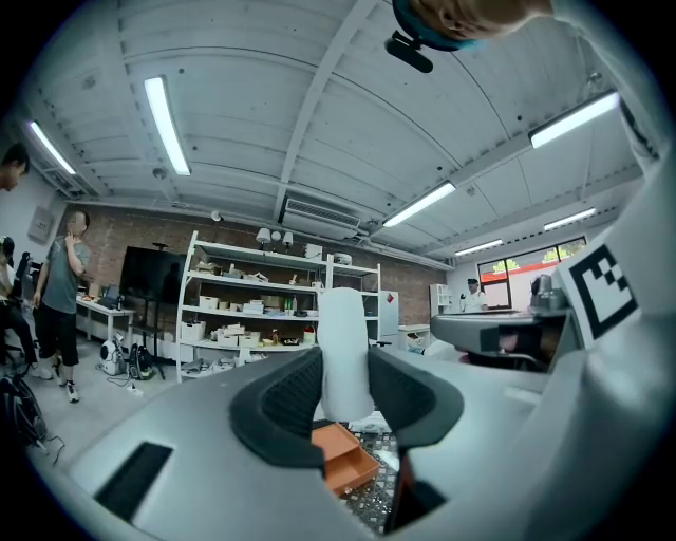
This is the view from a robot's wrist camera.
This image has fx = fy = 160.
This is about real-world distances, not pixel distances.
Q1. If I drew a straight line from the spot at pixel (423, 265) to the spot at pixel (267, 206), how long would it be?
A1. approx. 4.55 m

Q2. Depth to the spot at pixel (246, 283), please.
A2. approx. 1.95 m

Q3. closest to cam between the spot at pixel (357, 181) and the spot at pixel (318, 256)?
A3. the spot at pixel (357, 181)

